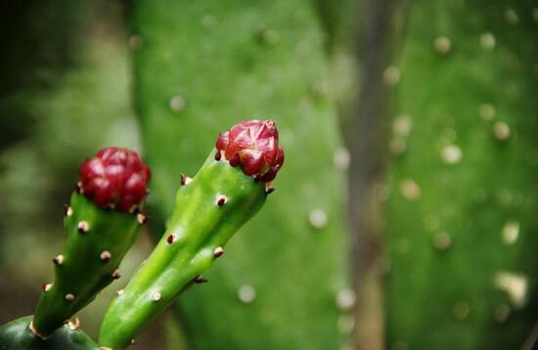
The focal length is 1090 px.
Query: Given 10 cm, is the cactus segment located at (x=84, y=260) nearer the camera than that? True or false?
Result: false
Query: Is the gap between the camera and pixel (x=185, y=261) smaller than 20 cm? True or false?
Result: false
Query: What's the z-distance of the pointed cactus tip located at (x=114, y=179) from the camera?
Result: 27.5 cm
